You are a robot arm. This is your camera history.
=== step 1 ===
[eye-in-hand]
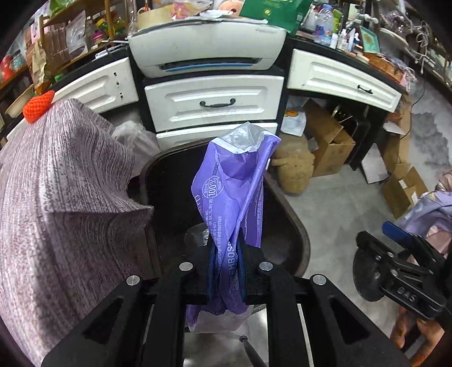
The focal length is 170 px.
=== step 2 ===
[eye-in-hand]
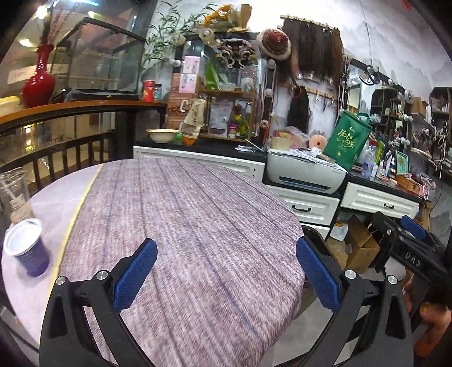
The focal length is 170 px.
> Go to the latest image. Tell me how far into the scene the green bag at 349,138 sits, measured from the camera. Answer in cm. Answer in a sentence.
It's about 75.4 cm away.
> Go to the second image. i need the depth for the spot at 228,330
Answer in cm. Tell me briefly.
Estimated at 14.1 cm.
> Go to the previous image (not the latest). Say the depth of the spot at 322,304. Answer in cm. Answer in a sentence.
Its depth is about 4.8 cm.
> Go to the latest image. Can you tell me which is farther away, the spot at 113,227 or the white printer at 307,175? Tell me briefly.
the white printer at 307,175
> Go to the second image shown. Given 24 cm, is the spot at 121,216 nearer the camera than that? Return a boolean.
false
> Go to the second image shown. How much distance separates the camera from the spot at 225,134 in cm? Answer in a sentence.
Its depth is about 102.0 cm.
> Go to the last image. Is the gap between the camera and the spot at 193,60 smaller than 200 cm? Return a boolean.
true
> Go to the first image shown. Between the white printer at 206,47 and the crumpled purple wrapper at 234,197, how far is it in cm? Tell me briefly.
About 41.9 cm, straight-line.
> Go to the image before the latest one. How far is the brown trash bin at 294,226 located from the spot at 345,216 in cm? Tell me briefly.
Close to 84.2 cm.
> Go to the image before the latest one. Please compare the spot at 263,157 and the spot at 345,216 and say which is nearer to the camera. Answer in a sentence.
The spot at 263,157 is closer to the camera.
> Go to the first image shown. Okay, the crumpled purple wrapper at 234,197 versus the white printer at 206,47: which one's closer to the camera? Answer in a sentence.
The closer one is the crumpled purple wrapper.
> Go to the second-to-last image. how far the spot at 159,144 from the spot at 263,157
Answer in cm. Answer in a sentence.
I'd say 54.2 cm.
